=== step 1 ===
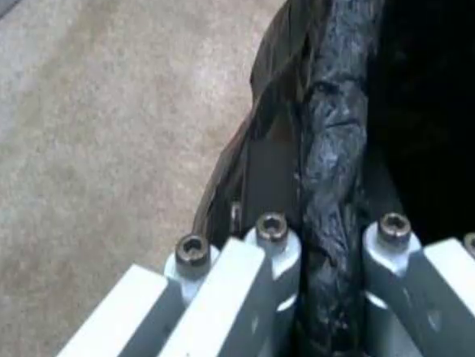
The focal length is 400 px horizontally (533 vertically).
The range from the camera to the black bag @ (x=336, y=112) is 99 mm.
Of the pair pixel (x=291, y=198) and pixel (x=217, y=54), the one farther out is pixel (x=217, y=54).
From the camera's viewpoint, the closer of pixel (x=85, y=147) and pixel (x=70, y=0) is pixel (x=85, y=147).
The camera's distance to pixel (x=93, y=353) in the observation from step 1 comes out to 70 mm.
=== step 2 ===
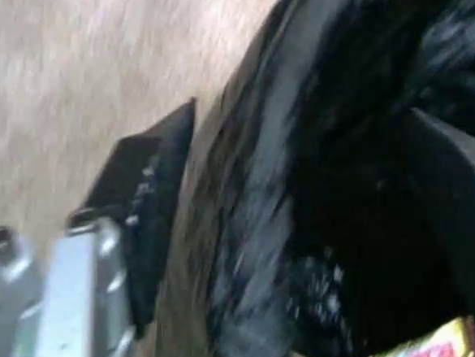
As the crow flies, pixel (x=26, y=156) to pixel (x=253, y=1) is 286 mm.
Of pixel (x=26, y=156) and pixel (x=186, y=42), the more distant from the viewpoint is pixel (x=186, y=42).
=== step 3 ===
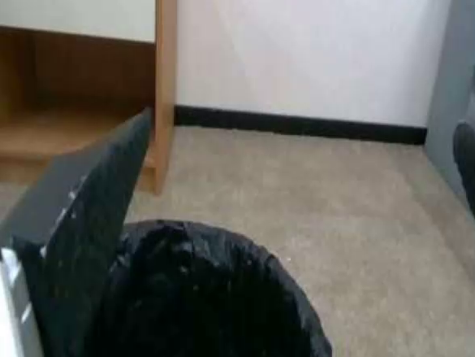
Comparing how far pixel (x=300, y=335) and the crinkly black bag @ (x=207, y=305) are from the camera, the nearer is pixel (x=300, y=335).
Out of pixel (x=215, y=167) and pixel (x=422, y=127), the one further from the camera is pixel (x=422, y=127).
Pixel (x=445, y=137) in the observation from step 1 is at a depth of 218 mm.
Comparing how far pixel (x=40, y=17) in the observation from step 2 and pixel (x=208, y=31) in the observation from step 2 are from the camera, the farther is pixel (x=208, y=31) in the observation from step 2.
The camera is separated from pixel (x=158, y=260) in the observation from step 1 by 451 mm.
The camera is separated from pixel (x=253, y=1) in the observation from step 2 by 489 mm.
